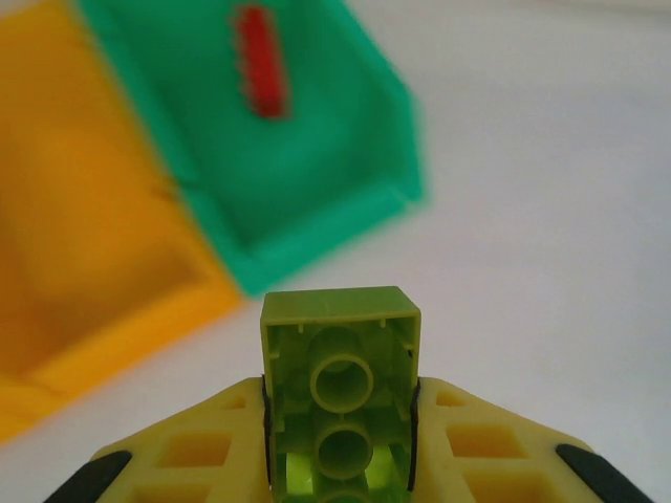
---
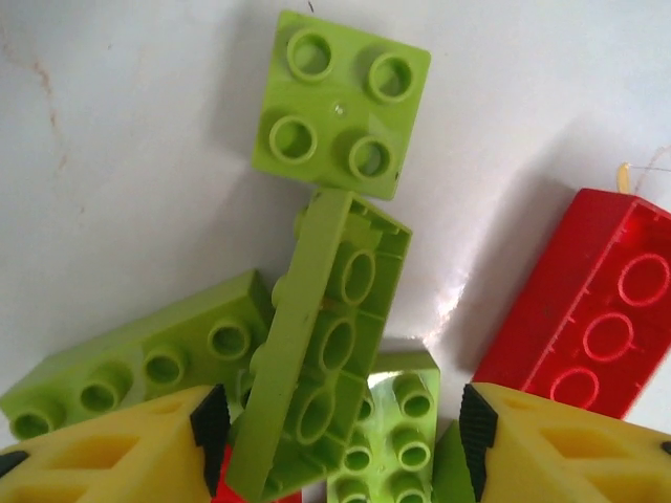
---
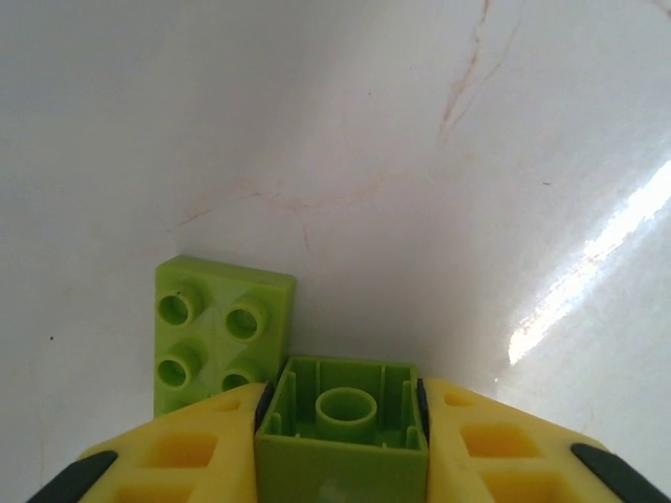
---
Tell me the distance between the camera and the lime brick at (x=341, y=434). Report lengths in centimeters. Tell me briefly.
Close to 8.0 cm.
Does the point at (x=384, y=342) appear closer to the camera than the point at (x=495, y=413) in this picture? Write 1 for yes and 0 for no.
0
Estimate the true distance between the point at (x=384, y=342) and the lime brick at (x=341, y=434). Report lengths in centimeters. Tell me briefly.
It's about 2.6 cm.
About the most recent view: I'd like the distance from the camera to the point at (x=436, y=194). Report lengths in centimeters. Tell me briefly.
8.9 cm.
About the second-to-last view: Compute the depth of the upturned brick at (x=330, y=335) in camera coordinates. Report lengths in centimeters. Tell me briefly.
Around 9.4 cm.
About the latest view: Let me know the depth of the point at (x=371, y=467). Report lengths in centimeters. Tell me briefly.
Around 7.1 cm.
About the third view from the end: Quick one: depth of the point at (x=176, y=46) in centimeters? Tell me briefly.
25.8 cm, roughly.
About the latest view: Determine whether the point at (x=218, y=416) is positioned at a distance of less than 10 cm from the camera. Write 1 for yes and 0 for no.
1
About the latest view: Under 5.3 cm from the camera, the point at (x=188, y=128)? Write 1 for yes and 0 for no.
0
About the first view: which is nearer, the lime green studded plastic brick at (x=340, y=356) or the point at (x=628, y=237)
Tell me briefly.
It's the lime green studded plastic brick at (x=340, y=356).
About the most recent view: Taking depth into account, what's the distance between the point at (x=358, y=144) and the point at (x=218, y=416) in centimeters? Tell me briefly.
I'd say 6.1 cm.
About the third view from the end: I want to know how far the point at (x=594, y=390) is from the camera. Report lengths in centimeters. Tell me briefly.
25.8 cm from the camera.
